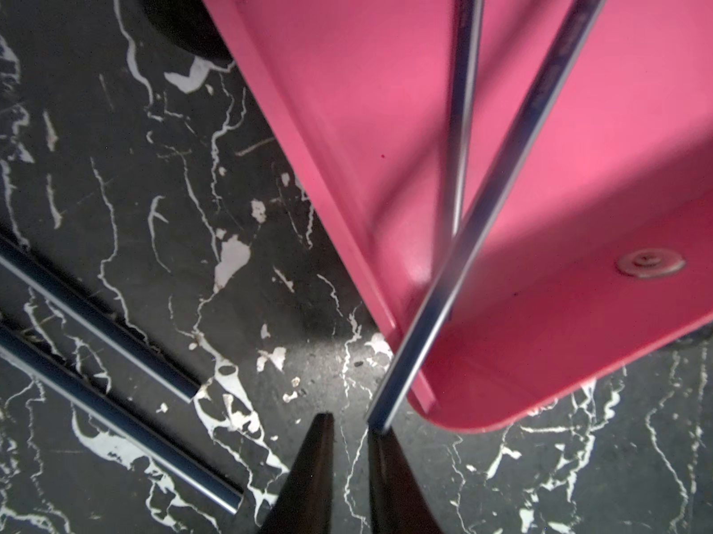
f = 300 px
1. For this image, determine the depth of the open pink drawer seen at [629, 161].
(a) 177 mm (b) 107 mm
b
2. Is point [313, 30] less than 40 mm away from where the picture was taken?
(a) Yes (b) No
b
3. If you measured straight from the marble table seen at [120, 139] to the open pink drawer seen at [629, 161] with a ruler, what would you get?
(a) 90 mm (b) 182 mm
b
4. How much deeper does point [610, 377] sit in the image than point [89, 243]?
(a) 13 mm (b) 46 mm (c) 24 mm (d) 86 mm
c
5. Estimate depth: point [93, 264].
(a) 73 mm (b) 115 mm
b
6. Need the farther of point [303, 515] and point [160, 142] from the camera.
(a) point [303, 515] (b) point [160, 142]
b
